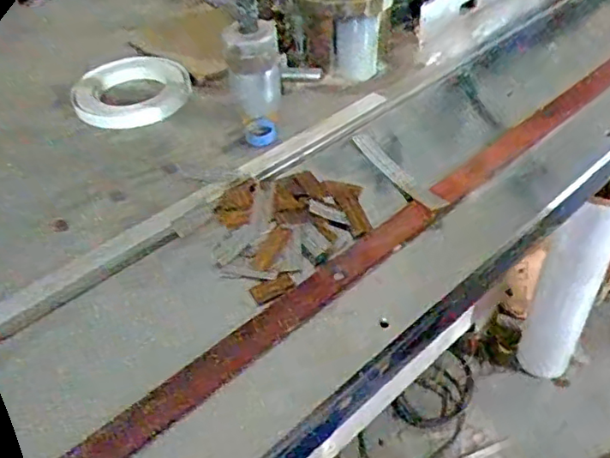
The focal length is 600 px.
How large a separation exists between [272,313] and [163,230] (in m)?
0.14

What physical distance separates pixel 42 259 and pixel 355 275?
0.891ft

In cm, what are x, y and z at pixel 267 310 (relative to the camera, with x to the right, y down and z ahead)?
(-3.0, 6.6, 47.9)

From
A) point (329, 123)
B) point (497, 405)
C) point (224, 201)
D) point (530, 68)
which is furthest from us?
point (497, 405)

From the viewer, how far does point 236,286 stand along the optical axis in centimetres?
50.0

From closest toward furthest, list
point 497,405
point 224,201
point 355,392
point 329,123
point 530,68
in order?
1. point 355,392
2. point 224,201
3. point 329,123
4. point 530,68
5. point 497,405

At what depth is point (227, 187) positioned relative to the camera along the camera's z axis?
0.58 m

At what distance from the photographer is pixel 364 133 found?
678 millimetres

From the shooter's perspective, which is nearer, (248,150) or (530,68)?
(248,150)

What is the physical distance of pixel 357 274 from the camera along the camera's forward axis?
0.51m

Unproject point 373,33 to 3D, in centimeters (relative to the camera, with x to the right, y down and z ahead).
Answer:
(8.0, -22.9, 70.3)

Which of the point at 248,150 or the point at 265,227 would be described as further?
the point at 248,150

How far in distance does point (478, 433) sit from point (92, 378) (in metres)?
1.01

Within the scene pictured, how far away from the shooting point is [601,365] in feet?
4.32

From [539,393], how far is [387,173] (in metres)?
0.93

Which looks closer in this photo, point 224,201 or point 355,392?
point 355,392

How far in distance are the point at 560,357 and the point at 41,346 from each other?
3.812 feet

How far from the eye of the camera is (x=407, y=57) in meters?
0.76

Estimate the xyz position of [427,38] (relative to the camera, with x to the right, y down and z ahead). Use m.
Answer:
(0.162, -0.252, 0.792)

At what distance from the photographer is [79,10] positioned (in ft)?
2.43

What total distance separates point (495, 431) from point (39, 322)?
1062 millimetres

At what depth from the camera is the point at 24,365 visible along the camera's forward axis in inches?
18.13

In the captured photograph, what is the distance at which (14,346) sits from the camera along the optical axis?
0.46 m
